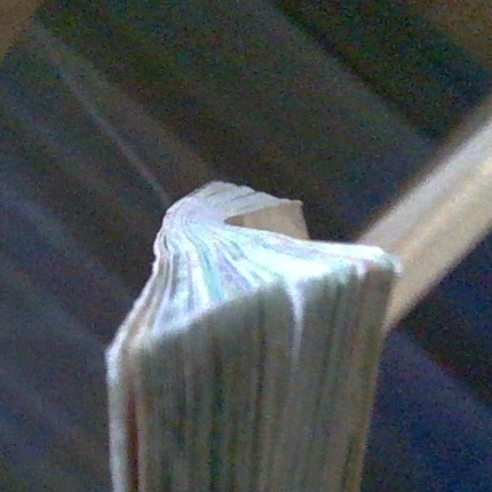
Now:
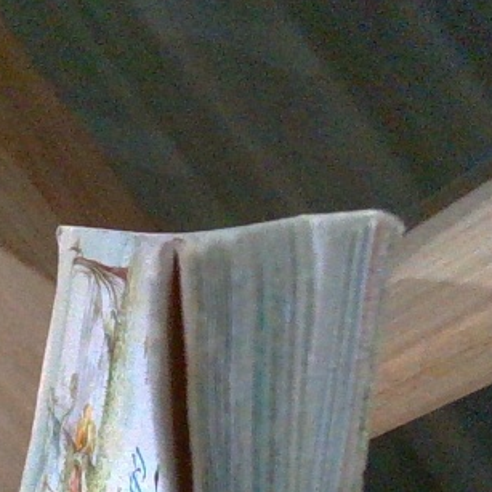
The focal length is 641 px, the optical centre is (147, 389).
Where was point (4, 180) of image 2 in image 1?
out of view
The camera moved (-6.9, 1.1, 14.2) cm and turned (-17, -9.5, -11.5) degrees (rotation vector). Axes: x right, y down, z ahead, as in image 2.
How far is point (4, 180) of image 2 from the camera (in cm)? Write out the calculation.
In image 1: out of view, so can't triangulate
Estimated depth ≈ 38.7 cm
